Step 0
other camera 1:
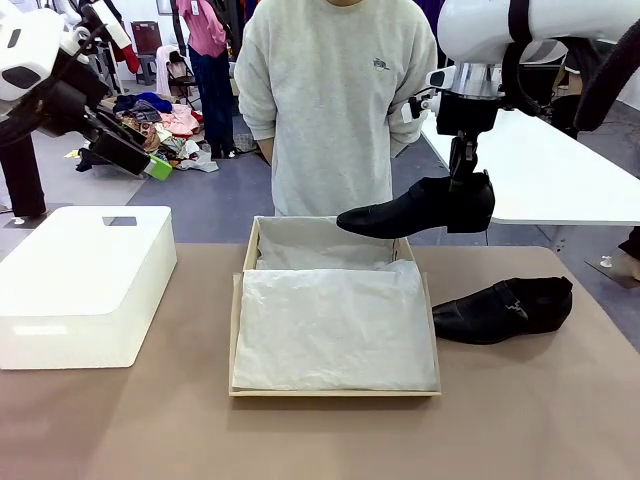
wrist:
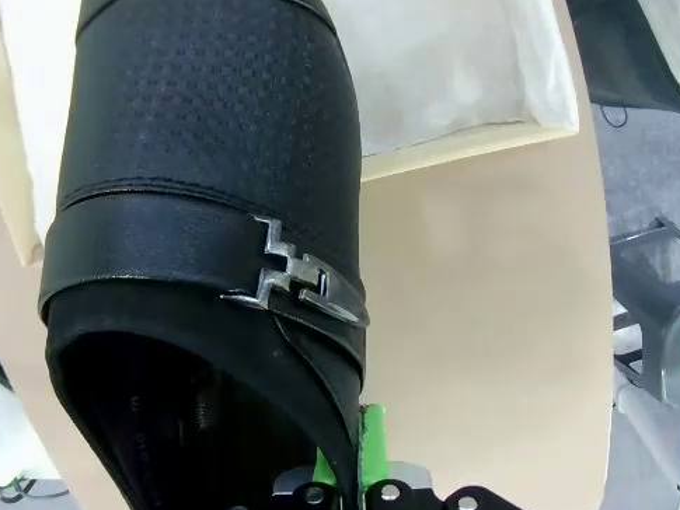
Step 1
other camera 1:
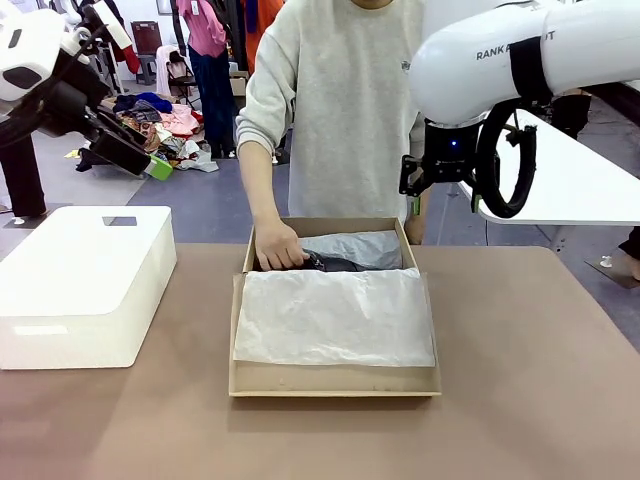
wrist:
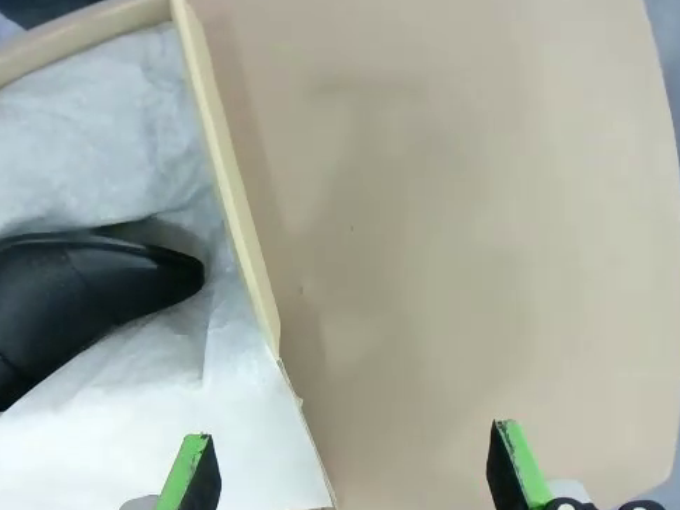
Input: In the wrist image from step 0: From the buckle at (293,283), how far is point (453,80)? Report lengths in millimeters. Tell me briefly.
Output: As the crow flies, the buckle at (293,283) to point (453,80) is 281 mm.
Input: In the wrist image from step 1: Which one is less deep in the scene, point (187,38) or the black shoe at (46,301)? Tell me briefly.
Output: The nearer to the camera, of point (187,38) and the black shoe at (46,301), is point (187,38).
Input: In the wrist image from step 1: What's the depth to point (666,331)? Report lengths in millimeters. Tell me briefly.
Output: In camera coordinates, point (666,331) has a depth of 439 mm.
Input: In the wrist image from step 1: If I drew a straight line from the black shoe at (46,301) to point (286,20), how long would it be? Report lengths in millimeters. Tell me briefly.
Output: The distance separating the black shoe at (46,301) and point (286,20) is roughly 260 mm.
